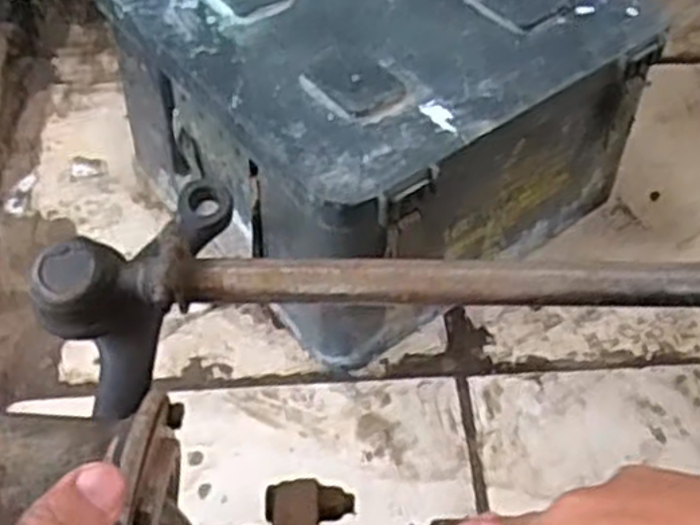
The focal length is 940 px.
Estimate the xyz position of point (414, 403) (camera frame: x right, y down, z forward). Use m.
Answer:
(0.054, 0.118, 0.794)

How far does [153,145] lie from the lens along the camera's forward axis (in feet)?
2.881

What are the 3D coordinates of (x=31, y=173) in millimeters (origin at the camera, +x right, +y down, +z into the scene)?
(-313, -87, 926)

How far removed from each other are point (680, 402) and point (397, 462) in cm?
24.8

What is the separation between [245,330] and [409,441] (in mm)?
176

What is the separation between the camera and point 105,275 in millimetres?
441

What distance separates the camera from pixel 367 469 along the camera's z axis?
756mm

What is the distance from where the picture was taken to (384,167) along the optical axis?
663 mm

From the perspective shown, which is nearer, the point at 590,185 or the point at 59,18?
the point at 590,185

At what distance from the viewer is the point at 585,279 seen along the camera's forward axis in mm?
443

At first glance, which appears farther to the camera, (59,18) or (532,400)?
(59,18)

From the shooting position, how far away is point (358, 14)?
77.7 cm

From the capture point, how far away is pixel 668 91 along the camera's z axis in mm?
1032

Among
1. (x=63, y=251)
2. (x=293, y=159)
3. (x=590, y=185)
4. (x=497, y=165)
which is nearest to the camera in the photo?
(x=63, y=251)

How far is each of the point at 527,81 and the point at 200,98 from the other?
253 millimetres

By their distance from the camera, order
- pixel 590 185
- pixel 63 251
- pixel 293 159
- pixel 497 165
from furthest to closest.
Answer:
pixel 590 185, pixel 497 165, pixel 293 159, pixel 63 251

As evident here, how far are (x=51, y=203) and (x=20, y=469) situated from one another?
601 mm

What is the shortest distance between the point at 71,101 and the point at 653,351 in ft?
2.069

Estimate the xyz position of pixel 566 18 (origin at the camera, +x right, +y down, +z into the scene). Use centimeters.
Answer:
(17.8, -20.1, 76.7)

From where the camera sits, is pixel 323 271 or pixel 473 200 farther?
pixel 473 200

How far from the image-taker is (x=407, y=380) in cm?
80.7

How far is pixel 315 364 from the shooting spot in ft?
2.672

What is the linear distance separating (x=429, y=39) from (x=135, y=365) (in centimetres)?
39.9
